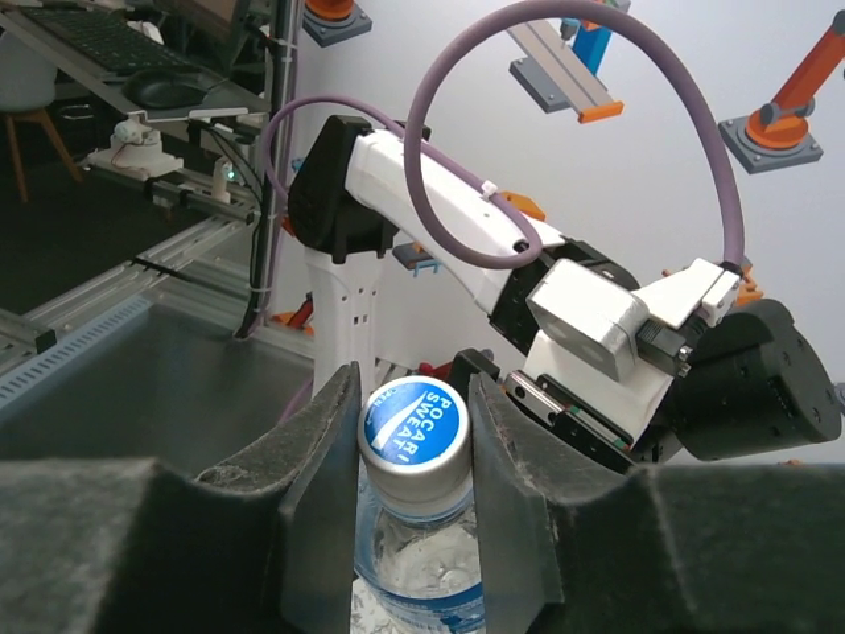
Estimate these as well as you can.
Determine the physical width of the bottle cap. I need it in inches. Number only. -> 1.0
